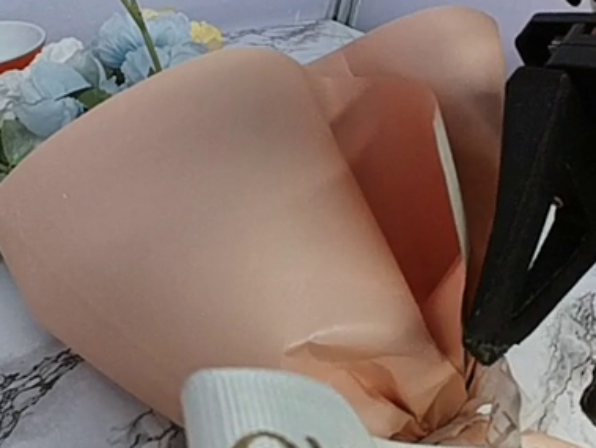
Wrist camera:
Measured from the camera, the spot at pixel (356, 2) is 78 centimeters away.
In this image, the depth of the spot at pixel (390, 370) is roughly 16 centimeters.
As the crow flies, the spot at pixel (356, 2) to the spot at pixel (150, 326) is 73 centimeters.
